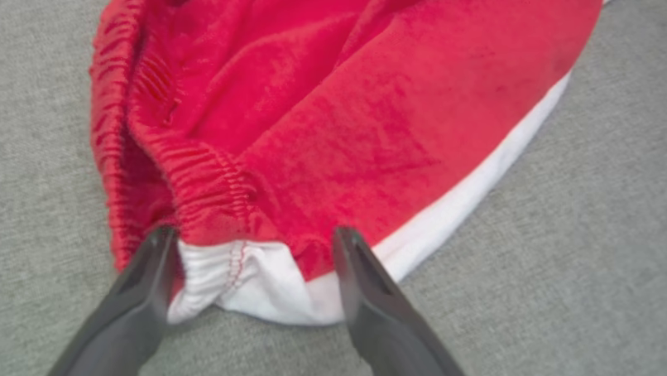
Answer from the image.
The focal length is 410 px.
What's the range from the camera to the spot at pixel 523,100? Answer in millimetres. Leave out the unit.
146

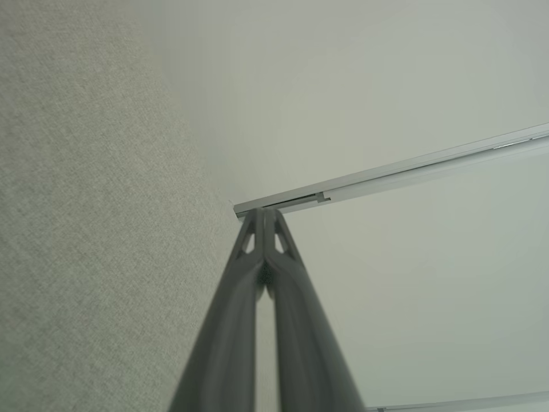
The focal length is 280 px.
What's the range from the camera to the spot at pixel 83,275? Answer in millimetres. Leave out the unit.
171

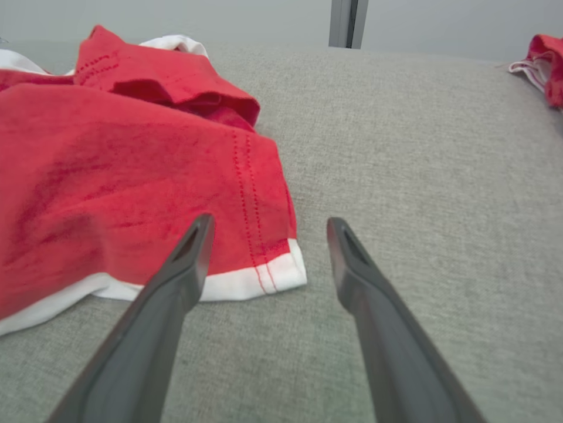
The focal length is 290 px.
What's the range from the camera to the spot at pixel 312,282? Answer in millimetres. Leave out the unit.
124

